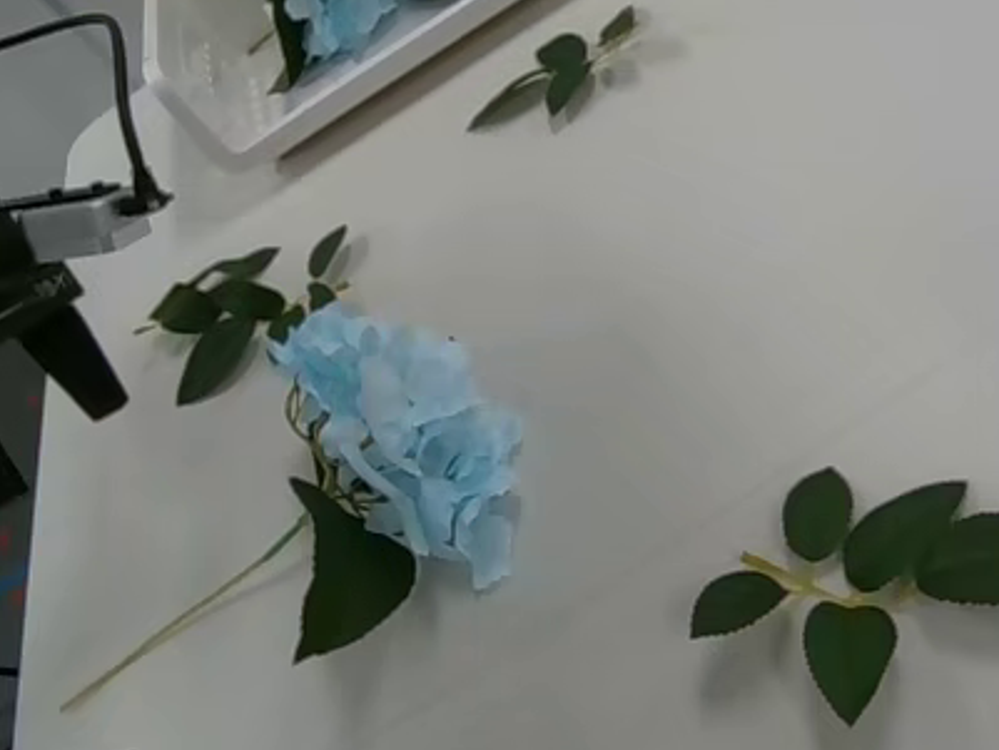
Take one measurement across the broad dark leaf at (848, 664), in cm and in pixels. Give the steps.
True size ≈ 2.7 cm
Opposite edges: (808, 664), (888, 664)
Size in the image = 888 − 808 = 80 px
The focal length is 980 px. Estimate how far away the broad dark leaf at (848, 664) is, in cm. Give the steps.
Depth = focal length × true size ÷ size in the image = 980 × 2.7 ÷ 80 = 33.1 cm
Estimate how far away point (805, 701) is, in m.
0.362
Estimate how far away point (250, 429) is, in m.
0.615
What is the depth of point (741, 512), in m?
0.424
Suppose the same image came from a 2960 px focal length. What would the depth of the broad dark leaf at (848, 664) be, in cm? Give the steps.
Depth = focal length × true size ÷ size in the image = 2960 × 2.7 ÷ 80 = 99.9 cm
